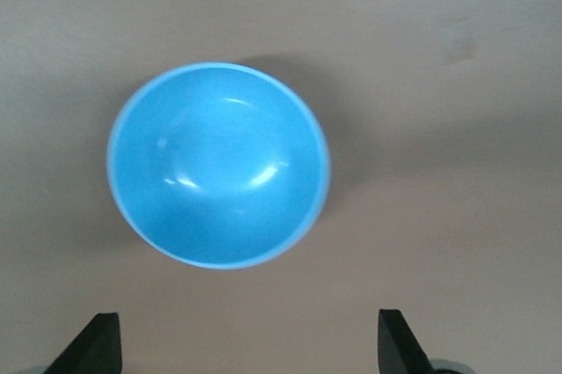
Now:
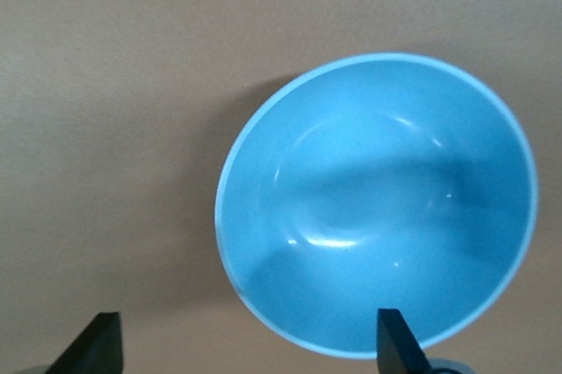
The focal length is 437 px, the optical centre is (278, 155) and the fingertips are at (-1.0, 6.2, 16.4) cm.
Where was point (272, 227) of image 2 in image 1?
[161, 180]
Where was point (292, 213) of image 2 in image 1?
[177, 171]
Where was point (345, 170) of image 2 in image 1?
[218, 142]
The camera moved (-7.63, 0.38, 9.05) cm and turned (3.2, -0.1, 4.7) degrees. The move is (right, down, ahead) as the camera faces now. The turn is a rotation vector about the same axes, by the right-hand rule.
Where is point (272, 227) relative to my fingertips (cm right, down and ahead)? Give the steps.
In image 1: (161, 180)
Lens distortion: small
With the camera's turn undone = (161, 180) rotated by (-3.2, 0.1, -4.7) degrees = (165, 214)
Disparity in x = 165 - 272 = -107 px
Pixels from centre = 165 - 278 = -113 px
Depth = (focal length * move right - pixels from centre * move ahead) / disparity = (437 * (-7.63) - (-113) * 9.05) / (-107) = (-3334.31 - (-1022.65)) / (-107) = -2311.66 / (-107) = 21.6 cm
Right of the camera = (x - centre x) * depth / focal length = (272 - 278) * 21.6 / 437 = -0.3 cm
Down from the camera = (y - centre y) * depth / focal length = (227 - 155) * 21.6 / 437 = 3.6 cm
Offset = (right, down, depth) - fingertips = (-0.3, 3.6, 21.6) - (-1.0, 6.2, 16.4) = (0.7, -2.6, 5.2) cm
Between the fingers? no
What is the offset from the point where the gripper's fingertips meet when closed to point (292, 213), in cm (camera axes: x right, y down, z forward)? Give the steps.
In image 1: (177, 171)
Lens distortion: small
With the camera's turn undone = (177, 171) rotated by (-3.2, 0.1, -4.7) degrees = (180, 204)
Disparity in x = 180 - 292 = -112 px
Pixels from centre = 180 - 278 = -98 px
Depth = (focal length * move right - pixels from centre * move ahead) / disparity = (437 * (-7.63) - (-98) * 9.05) / (-112) = (-3334.31 - (-886.9)) / (-112) = -2447.41 / (-112) = 21.9 cm
Right of the camera = (x - centre x) * depth / focal length = (292 - 278) * 21.9 / 437 = 0.7 cm
Down from the camera = (y - centre y) * depth / focal length = (213 - 155) * 21.9 / 437 = 2.9 cm
Offset = (right, down, depth) - fingertips = (0.7, 2.9, 21.9) - (-1.0, 6.2, 16.4) = (1.7, -3.3, 5.5) cm
Between the fingers? no
